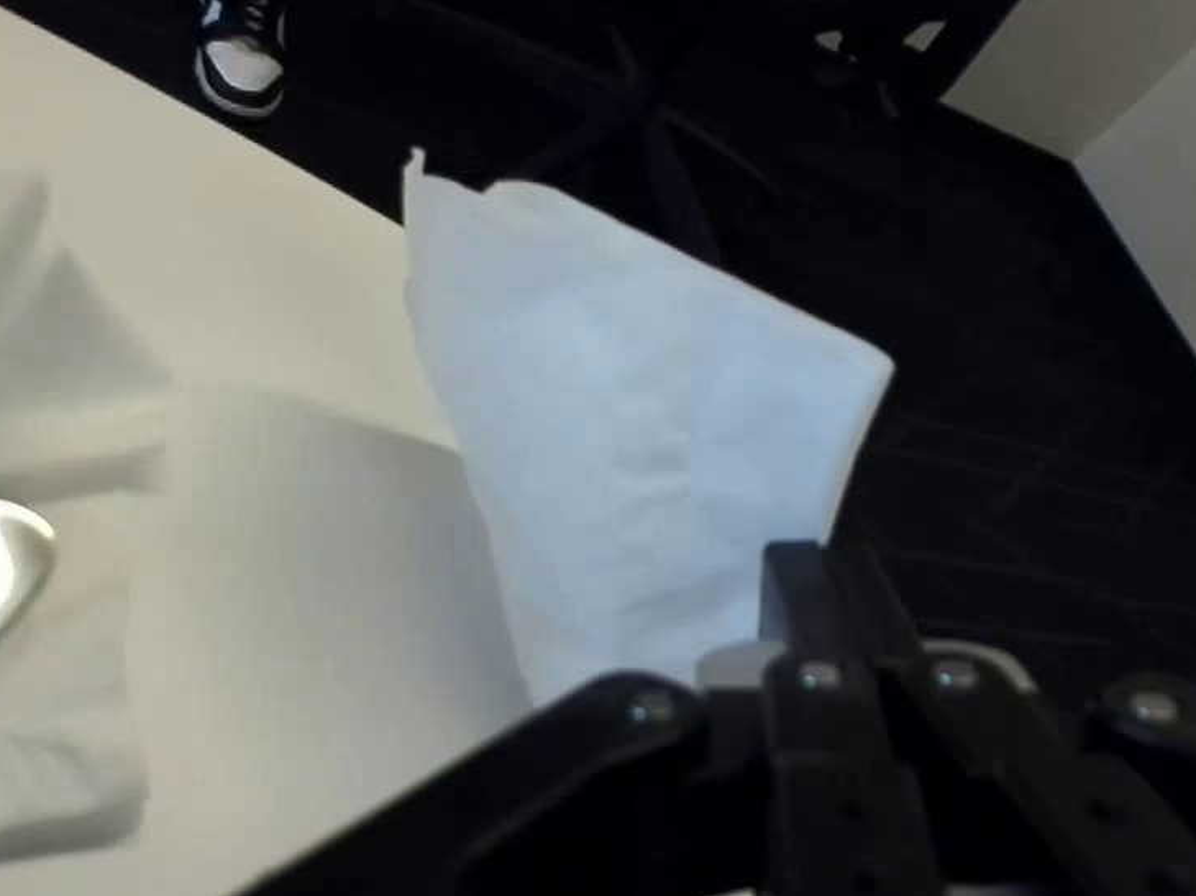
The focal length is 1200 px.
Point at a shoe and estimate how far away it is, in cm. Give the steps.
Location: (238, 63)
Edge pixels: (200, 25), (283, 25)
Size in the image = 283 − 200 = 83 px
Physical size ≈ 9.8 cm
Depth = focal length × physical size / size in the image = 1200 × 9.8 / 83 = 141.7 cm
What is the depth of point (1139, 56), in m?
2.685
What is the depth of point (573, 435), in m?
0.179
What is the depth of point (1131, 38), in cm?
264.7
